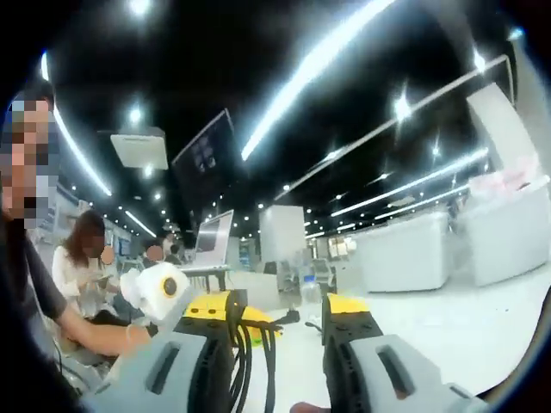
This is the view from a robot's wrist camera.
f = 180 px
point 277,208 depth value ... 5066 mm
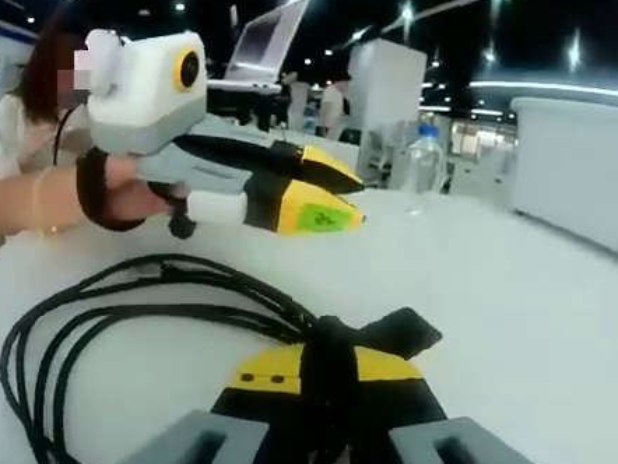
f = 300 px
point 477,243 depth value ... 346 mm
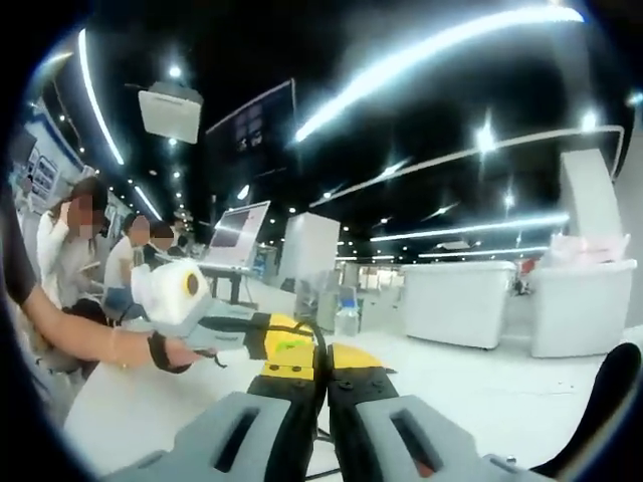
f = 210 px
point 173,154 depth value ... 2975 mm
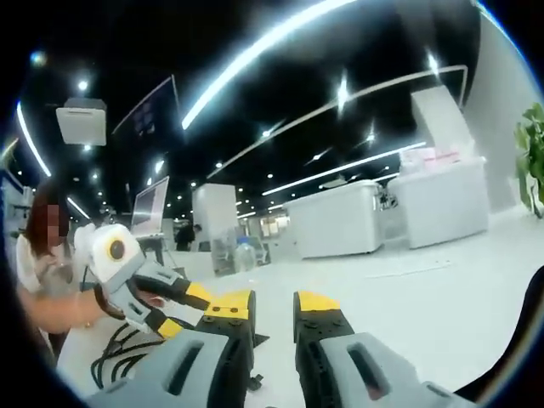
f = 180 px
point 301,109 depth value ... 2860 mm
